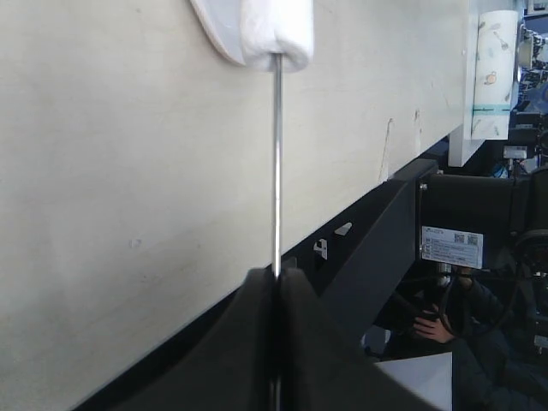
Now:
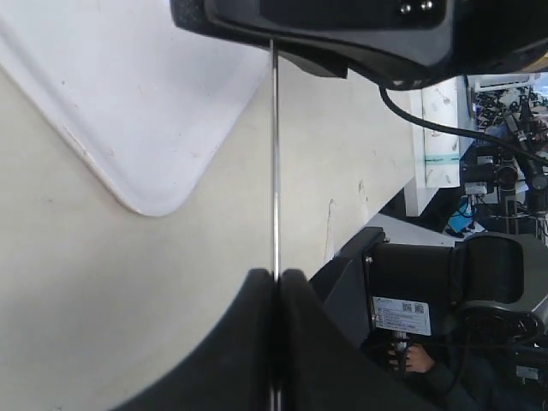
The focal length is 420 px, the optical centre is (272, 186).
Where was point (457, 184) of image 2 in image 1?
[505, 137]
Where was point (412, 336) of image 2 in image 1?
[459, 269]
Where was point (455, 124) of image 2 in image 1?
[511, 73]
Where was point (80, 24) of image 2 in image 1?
out of view
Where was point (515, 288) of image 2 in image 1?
out of view
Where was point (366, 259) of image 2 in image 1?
[421, 186]
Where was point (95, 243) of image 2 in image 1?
[181, 76]
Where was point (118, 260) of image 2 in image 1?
[201, 104]
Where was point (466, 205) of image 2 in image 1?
[501, 171]
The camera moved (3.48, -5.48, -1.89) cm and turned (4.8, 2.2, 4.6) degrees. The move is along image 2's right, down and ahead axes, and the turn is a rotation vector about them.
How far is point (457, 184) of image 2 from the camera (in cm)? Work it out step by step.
Same point in image 1: (505, 137)
Lens distortion: small
With the camera's turn undone = (505, 137) rotated by (-4.8, -2.2, -4.6) degrees = (479, 156)
Parallax in y = 156 - 184 = -28 px
Pixels from centre = 156 - 186 = -30 px
Depth = (focal length · move down - pixels from centre · move ahead) / parallax = (420 · (-5.48) - (-30) · (-1.89)) / (-28) = (-2301.6 - 56.7) / (-28) = -2358.3 / (-28) = 84.2 cm
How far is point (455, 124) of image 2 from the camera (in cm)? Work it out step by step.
Same point in image 1: (511, 73)
Lens distortion: small
With the camera's turn undone = (511, 73) rotated by (-4.8, -2.2, -4.6) degrees = (478, 95)
Parallax in y = 95 - 124 = -29 px
Pixels from centre = 95 - 186 = -91 px
Depth = (focal length · move down - pixels from centre · move ahead) / parallax = (420 · (-5.48) - (-91) · (-1.89)) / (-29) = (-2301.6 - 171.99) / (-29) = -2473.59 / (-29) = 85.3 cm
